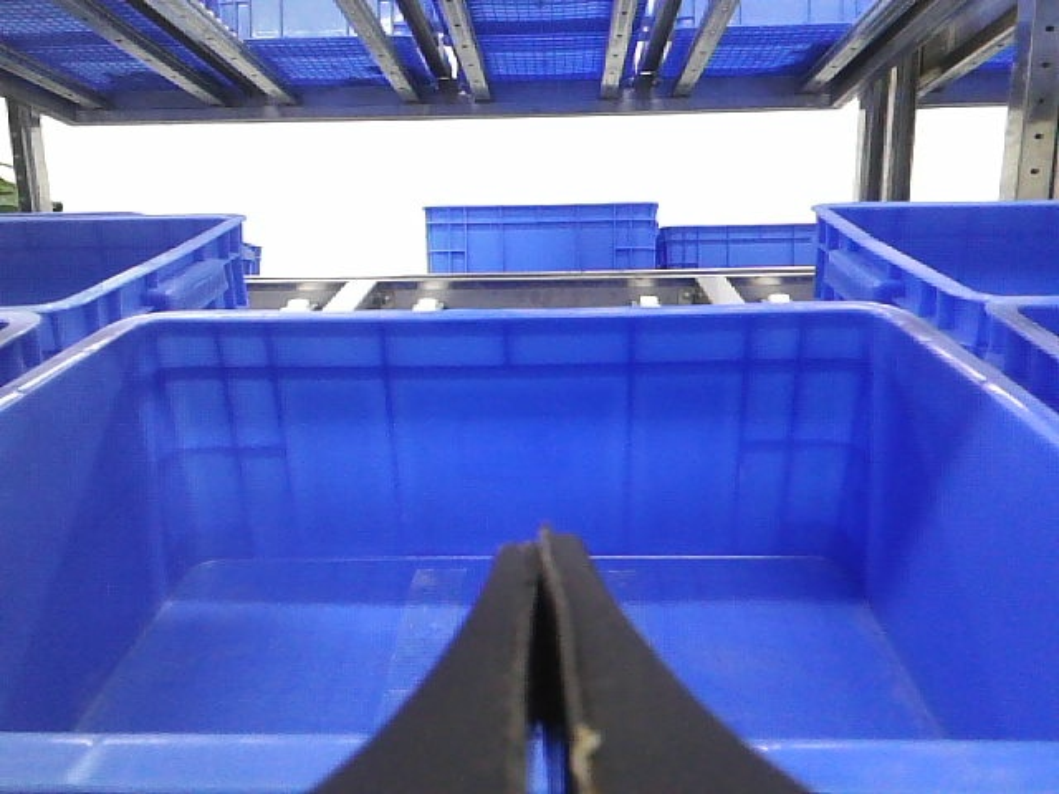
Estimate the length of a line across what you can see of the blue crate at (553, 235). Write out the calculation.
Physical size ≈ 42.5 cm
Edges: (428, 240), (656, 236)
Size in pixels = sqrt((656 - 428)^2 + (240 - 236)^2) = 228 px
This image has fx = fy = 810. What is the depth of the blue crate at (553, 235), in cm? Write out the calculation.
Depth = focal length * physical size / size in pixels = 810 * 42.5 / 228 = 151.0 cm
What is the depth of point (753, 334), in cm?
45.2
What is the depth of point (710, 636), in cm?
44.2
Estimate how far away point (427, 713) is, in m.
0.073
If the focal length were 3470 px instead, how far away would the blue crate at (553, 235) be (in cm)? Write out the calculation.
Depth = focal length * physical size / size in pixels = 3470 * 42.5 / 228 = 646.8 cm
